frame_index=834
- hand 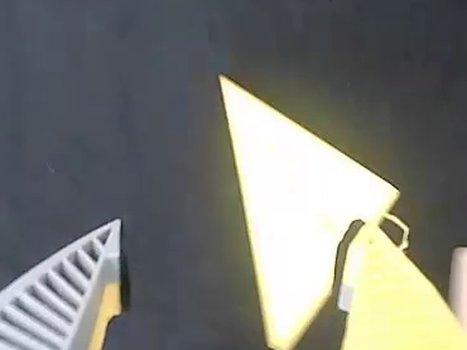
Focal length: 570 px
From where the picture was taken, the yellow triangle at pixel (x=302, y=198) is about 20.2 cm away.
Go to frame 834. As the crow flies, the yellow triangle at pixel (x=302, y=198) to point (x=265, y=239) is 1.9 cm.
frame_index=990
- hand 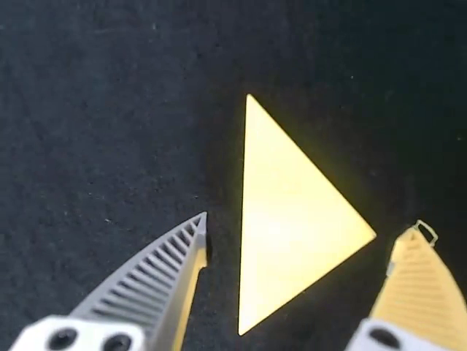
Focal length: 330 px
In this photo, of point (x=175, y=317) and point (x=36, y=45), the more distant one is point (x=36, y=45).
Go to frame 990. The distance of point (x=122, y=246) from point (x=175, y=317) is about 6.2 cm.
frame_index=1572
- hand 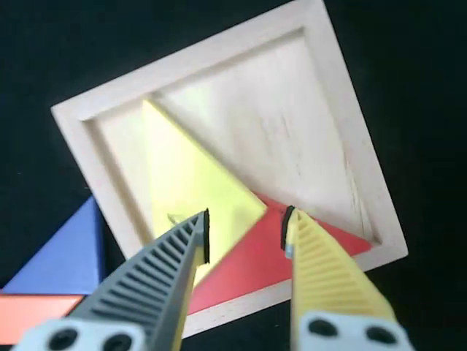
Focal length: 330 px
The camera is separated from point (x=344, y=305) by 8.2 cm.
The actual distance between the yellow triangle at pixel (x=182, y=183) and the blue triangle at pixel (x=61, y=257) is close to 6.6 cm.
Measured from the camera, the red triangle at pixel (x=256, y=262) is 15.3 cm away.
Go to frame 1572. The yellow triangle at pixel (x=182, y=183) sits 14.7 cm from the camera.
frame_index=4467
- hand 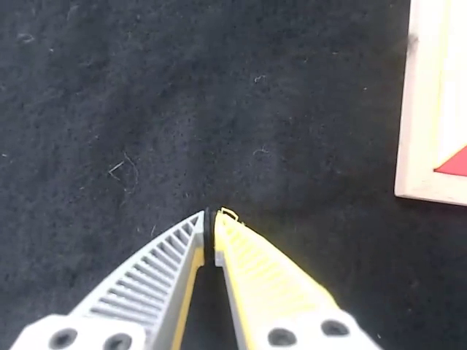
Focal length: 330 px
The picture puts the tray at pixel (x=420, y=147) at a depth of 12.5 cm.
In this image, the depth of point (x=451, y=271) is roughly 12.5 cm.
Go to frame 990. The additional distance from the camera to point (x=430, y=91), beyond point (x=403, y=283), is 2.4 cm.
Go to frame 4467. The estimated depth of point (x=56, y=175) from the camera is 12.8 cm.
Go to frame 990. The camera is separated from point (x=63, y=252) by 14.3 cm.
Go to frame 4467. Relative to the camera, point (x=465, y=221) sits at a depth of 12.5 cm.
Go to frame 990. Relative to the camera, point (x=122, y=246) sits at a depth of 14.0 cm.
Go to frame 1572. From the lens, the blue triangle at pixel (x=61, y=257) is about 15.4 cm away.
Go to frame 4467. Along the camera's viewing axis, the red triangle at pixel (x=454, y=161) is 12.4 cm out.
